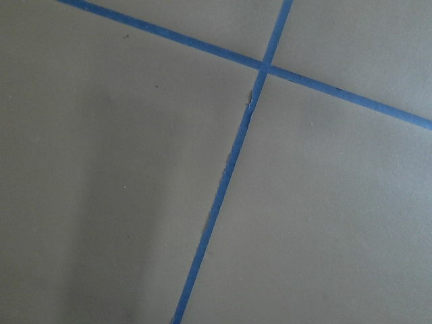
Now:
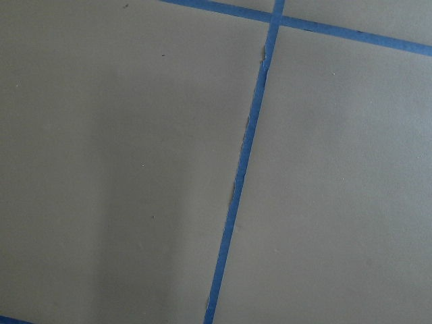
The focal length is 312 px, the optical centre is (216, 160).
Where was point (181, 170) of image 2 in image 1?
[162, 195]
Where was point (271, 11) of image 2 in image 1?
[261, 59]
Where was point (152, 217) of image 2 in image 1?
[128, 236]
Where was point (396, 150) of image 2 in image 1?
[359, 199]
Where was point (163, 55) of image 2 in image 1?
[156, 86]
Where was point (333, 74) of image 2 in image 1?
[310, 124]
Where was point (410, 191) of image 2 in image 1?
[367, 236]
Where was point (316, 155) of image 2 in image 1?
[288, 195]
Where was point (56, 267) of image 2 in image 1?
[28, 275]
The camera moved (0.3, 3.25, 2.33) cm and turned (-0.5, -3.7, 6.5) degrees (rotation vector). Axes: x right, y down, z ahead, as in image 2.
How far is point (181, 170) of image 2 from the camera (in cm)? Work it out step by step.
Same point in image 1: (162, 195)
Lens distortion: small
With the camera's turn undone = (162, 195) rotated by (0.5, 3.7, -6.5) degrees = (187, 197)
Shift in y = 197 - 170 = 27 px
Pixels from centre = 197 - 160 = 37 px
Depth = (focal length · move down - pixels from centre · move ahead) / shift = (312 · 3.25 - 37 · 2.33) / 27 = (1014 - 86.21) / 27 = 927.79 / 27 = 34.4 cm
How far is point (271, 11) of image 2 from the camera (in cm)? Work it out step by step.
Same point in image 1: (261, 59)
Lens distortion: small
With the camera's turn undone = (261, 59) rotated by (0.5, 3.7, -6.5) degrees = (270, 49)
Shift in y = 49 - 11 = 38 px
Pixels from centre = 49 - 160 = -111 px
Depth = (focal length · move down - pixels from centre · move ahead) / shift = (312 · 3.25 - (-111) · 2.33) / 38 = (1014 - (-258.63)) / 38 = 1272.63 / 38 = 33.5 cm
